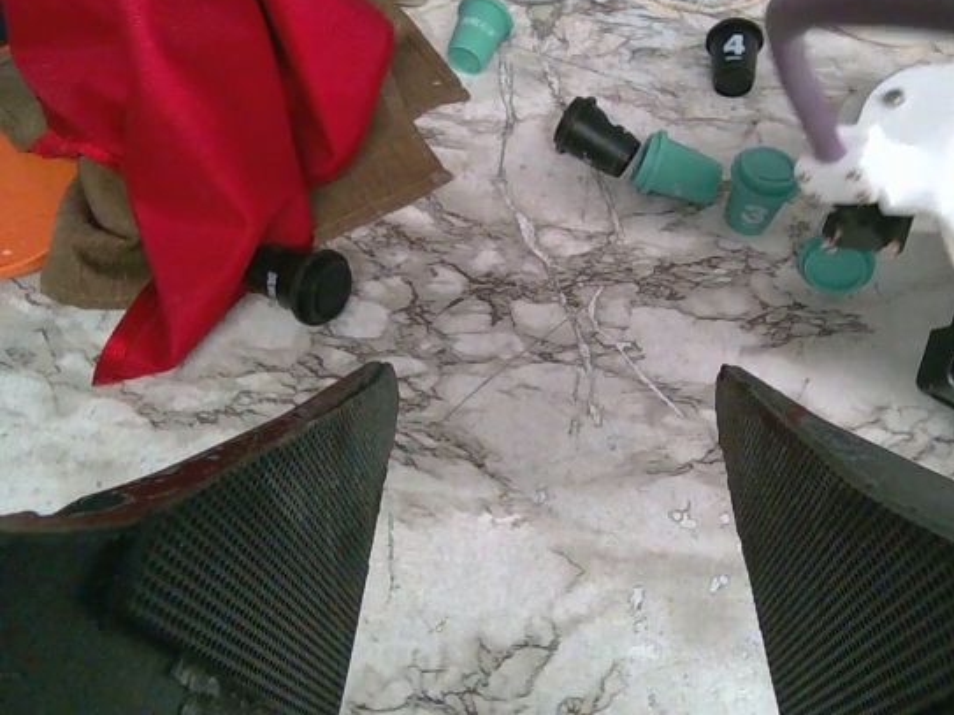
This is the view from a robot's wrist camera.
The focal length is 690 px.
What is the depth value of the brown cloth seen at <95, 267> in centimetres?
=> 30.8 cm.
How far in the gripper's pointing direction does the red cloth seen at <194, 55> lie beyond the fingertips in centimetres?
=> 17.3 cm.
Is the brown cloth seen at <95, 267> sitting left or right of the fingertips?
=> Left.
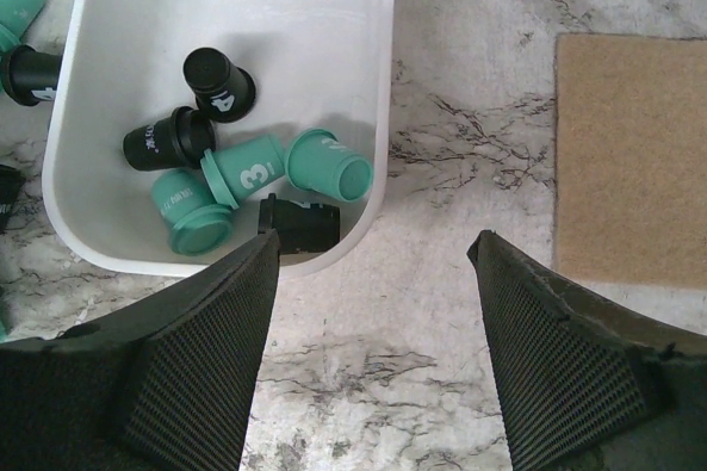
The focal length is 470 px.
What is the depth value of the brown cloth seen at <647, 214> in centimetres?
=> 26.1 cm.
Is the brown cloth sitting left or right of the fingertips?
=> Right.
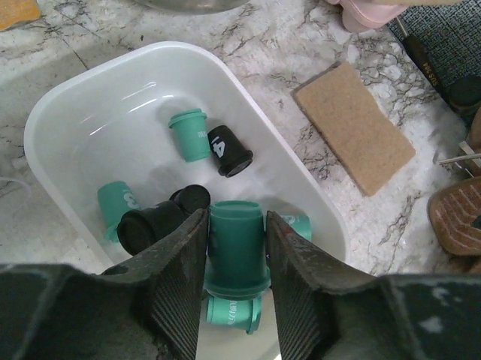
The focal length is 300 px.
What is the depth value of the brown cloth seen at <340, 106> in centimetres?
=> 34.8 cm.
Is the brown cloth seen at <340, 106> sitting left or right of the fingertips?
=> Right.
